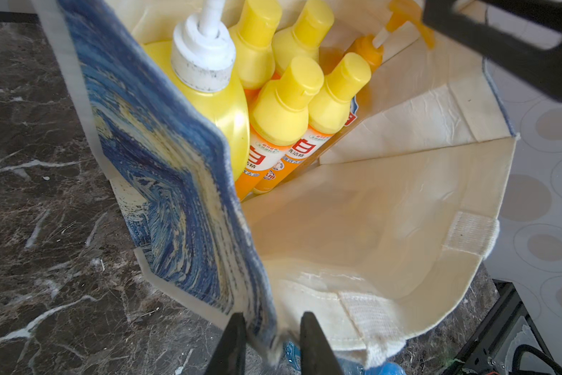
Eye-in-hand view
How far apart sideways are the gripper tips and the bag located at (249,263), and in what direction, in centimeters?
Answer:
Left by 0.8 cm
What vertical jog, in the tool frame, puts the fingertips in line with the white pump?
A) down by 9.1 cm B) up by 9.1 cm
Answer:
B
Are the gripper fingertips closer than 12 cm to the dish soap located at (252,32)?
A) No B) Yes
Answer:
A
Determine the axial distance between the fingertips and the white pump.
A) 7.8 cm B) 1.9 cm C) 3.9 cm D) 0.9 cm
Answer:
A
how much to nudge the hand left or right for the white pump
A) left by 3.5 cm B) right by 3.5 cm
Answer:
A
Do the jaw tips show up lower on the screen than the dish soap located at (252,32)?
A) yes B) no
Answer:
A
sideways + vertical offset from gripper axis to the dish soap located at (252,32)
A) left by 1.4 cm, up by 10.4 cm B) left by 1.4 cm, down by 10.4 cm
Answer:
A
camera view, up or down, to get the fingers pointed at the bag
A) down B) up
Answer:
B
